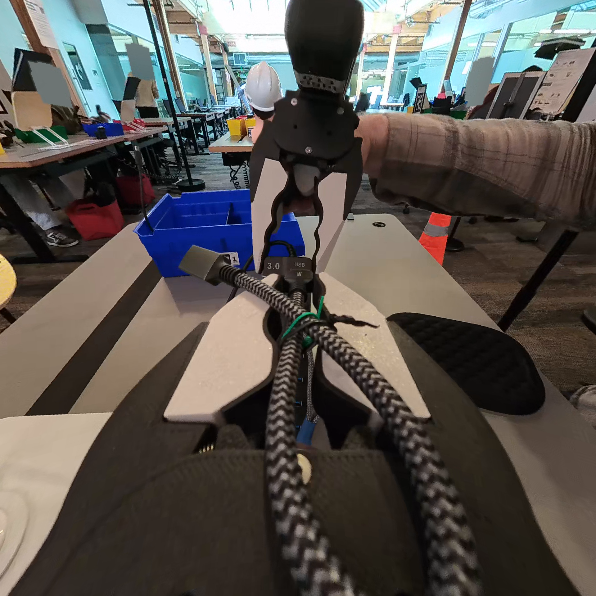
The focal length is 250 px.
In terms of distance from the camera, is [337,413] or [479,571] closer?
[479,571]

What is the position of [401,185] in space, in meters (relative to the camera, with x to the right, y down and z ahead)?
(0.127, -0.137, 0.305)

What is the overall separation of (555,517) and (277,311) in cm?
30.6

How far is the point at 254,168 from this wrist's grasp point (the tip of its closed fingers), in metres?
0.139

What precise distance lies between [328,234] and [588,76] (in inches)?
26.11

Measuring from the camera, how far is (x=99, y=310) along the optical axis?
420mm

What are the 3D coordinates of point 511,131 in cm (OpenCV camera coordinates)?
(23.1, -18.0, 27.0)

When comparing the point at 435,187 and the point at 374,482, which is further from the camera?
the point at 435,187

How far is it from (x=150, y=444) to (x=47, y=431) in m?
0.328

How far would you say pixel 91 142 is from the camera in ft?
6.866

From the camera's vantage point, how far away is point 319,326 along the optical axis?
0.278 feet

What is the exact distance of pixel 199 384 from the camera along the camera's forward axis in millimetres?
70

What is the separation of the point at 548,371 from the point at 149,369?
1.642 m

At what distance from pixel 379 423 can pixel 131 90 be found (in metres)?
3.866

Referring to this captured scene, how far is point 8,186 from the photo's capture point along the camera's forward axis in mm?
1859

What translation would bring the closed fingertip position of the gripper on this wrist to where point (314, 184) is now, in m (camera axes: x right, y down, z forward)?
(0.016, -0.102, 0.105)

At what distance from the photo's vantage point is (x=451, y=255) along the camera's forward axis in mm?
2038

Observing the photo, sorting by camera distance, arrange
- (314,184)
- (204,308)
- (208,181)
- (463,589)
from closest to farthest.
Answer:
(463,589) < (314,184) < (204,308) < (208,181)

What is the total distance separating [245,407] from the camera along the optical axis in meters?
0.066

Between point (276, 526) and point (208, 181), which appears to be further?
point (208, 181)

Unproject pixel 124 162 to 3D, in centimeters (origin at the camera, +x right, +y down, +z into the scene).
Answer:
(-178.3, -139.4, 256.7)

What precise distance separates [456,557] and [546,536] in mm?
281

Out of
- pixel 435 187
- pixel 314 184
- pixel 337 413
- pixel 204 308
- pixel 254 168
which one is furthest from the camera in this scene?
pixel 204 308

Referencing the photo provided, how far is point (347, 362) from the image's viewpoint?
7.4 centimetres

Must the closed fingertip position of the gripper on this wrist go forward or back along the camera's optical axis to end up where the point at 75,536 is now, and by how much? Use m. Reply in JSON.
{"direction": "back", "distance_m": 0.099}

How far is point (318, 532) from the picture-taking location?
4.2 centimetres

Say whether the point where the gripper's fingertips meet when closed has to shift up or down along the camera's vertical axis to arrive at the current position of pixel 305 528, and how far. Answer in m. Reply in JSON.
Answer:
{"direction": "down", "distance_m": 0.049}
